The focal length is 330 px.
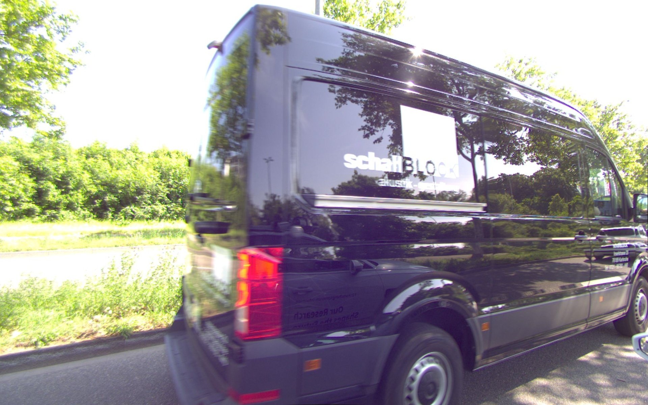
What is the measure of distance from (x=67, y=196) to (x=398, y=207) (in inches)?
61.3

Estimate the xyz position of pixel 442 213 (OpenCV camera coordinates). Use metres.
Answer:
(0.72, 0.05, 2.06)

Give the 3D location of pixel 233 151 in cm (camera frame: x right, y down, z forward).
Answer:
(-43, -23, 152)

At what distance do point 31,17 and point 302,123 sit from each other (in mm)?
1036

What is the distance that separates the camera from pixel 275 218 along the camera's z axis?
62.3 inches

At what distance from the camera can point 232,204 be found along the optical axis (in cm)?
140

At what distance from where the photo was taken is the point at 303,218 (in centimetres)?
167

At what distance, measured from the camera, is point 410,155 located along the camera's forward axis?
206 centimetres

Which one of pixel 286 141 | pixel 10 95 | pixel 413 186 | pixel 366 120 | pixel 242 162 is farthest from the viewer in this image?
pixel 413 186

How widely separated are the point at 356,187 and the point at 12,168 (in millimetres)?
1424

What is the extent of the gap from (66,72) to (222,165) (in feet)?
2.07

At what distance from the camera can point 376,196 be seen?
1.86 metres

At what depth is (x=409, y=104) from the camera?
226cm

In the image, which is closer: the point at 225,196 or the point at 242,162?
the point at 225,196

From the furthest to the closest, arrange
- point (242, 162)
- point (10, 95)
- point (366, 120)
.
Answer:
point (366, 120), point (242, 162), point (10, 95)

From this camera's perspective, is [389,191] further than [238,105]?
Yes

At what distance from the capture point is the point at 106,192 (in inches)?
47.9

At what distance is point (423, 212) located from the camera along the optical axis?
6.83 feet

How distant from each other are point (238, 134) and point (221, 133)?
7 cm

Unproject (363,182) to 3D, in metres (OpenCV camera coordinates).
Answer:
(0.20, -0.12, 1.80)

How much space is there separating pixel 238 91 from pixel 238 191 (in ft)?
1.68

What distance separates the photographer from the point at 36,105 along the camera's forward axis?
1.17m

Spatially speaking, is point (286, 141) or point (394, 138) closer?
point (286, 141)
